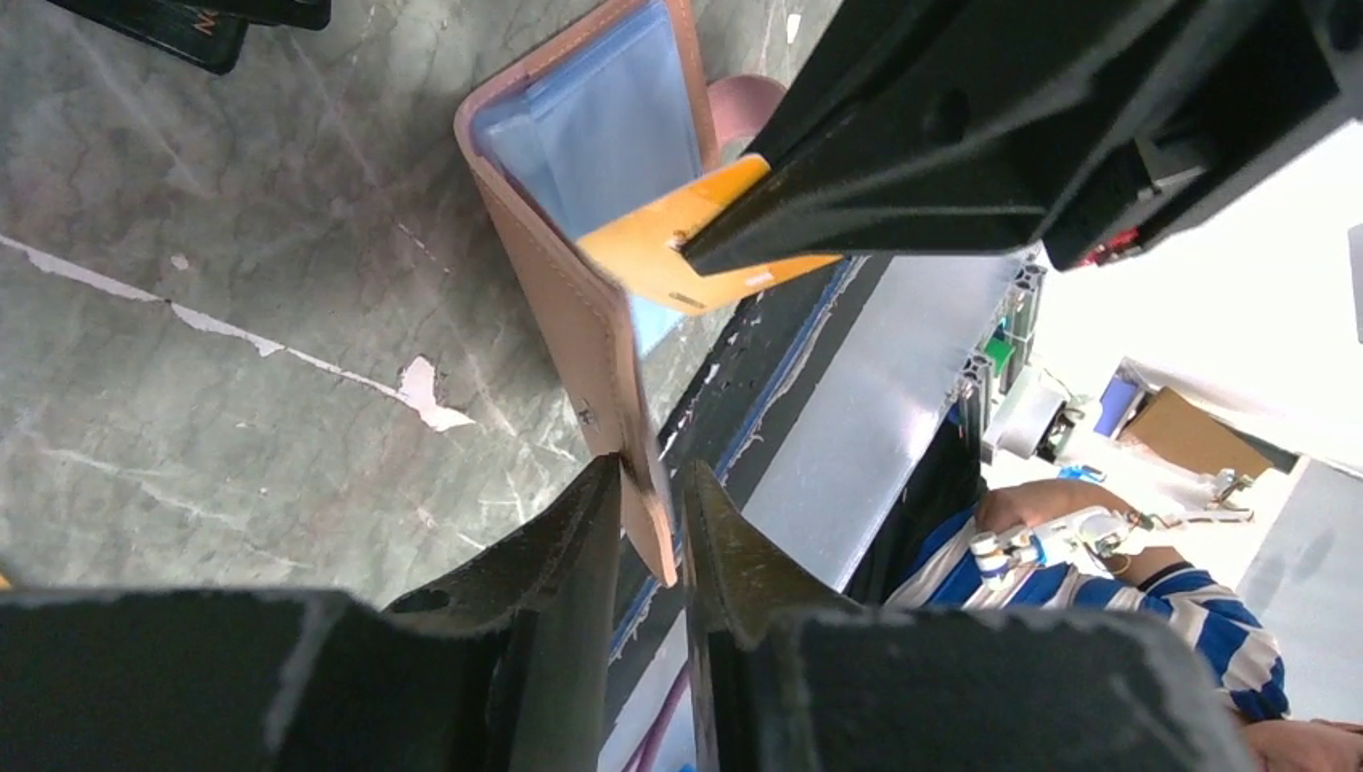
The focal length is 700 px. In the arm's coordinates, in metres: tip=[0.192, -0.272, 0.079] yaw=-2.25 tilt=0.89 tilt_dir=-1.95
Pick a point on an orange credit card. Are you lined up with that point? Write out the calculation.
Orange credit card: at (632, 245)
Spot straight below the gripper: (449, 345)
Error right in the image ≈ 0.030 m
Error up in the image ≈ 0.032 m
Image right, in the arm's axes = (cos(yaw), sin(yaw)) = (cos(-2.25), sin(-2.25)) = (-0.628, -0.778)
Image up, in the arm's axes = (-sin(yaw), cos(yaw)) = (0.778, -0.628)
Move = error right × image right + error up × image up = 0.030 × (-0.628, -0.778) + 0.032 × (0.778, -0.628) = (0.006, -0.043) m
Target = tip + move = (0.192, -0.272) + (0.006, -0.043) = (0.198, -0.315) m
Length of the move = √(0.006² + (-0.043)²) = 0.043 m
Lined up (within 0.02 m)? 0.043 ≥ 0.02, so no
